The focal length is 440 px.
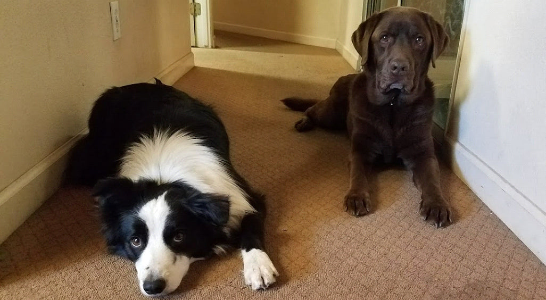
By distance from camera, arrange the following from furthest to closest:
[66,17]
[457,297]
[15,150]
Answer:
[66,17] → [15,150] → [457,297]

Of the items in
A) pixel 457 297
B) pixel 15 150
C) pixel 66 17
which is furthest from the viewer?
pixel 66 17

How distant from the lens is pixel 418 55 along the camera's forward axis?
1.74 m

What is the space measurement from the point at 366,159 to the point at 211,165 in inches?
29.4

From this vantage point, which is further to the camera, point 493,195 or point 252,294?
point 493,195

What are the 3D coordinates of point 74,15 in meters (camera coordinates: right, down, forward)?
(-0.81, -0.55, 1.80)

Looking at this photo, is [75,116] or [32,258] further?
[75,116]

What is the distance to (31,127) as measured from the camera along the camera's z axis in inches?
61.0

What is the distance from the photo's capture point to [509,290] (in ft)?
4.01

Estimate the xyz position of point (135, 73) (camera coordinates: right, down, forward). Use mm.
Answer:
(-778, -433, 2506)

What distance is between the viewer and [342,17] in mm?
4285

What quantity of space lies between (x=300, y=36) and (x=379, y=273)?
3.85 metres

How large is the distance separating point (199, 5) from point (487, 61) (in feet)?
9.60

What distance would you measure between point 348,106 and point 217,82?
1.29 metres

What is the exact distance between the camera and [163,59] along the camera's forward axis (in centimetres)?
298

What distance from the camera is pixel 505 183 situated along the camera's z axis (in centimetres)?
155

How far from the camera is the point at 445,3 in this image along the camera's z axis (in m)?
2.19

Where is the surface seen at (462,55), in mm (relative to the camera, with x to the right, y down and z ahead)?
(820, -410, 1907)

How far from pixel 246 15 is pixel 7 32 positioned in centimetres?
392

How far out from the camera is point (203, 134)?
1.61m

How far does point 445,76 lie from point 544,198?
900 millimetres

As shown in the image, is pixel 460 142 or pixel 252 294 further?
pixel 460 142

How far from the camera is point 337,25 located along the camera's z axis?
451cm
